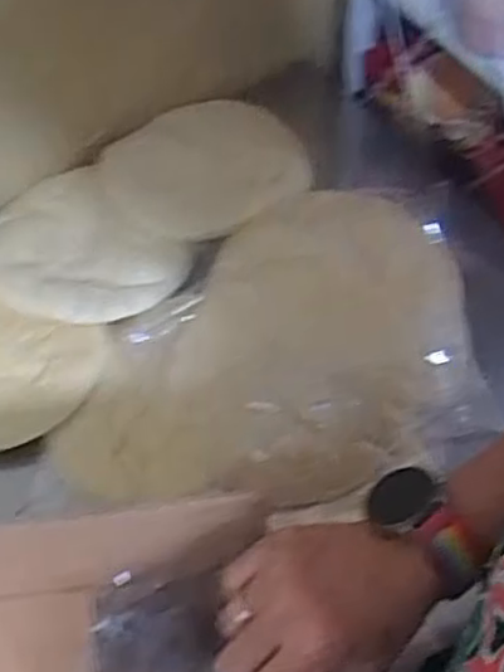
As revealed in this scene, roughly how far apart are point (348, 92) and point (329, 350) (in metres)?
0.41

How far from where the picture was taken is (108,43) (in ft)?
2.87

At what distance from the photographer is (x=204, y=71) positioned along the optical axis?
0.97 m

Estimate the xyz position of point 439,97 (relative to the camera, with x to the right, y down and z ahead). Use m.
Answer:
(0.195, -0.247, 0.945)

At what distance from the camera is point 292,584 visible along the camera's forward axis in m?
0.40

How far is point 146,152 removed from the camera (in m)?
0.89

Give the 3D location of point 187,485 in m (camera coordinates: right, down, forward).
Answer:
(-0.052, 0.122, 0.727)

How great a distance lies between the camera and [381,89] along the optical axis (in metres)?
0.96

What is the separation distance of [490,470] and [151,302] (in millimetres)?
446

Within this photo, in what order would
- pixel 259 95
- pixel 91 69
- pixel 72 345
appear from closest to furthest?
pixel 72 345 → pixel 91 69 → pixel 259 95

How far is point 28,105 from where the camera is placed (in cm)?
87.5

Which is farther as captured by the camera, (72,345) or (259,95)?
(259,95)

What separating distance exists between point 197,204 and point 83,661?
0.48 metres

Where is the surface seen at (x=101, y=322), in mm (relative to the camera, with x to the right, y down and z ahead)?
(-135, -11, 811)

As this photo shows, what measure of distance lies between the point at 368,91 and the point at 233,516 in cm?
63.5

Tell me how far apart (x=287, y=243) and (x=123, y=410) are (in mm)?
200

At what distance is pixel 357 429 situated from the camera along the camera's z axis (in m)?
0.73

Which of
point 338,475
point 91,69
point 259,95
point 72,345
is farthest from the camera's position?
point 259,95

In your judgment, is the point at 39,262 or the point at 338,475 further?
the point at 39,262

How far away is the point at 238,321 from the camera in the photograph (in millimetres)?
753

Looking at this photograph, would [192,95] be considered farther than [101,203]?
Yes

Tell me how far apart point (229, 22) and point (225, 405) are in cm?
43.2

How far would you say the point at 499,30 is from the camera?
0.80m
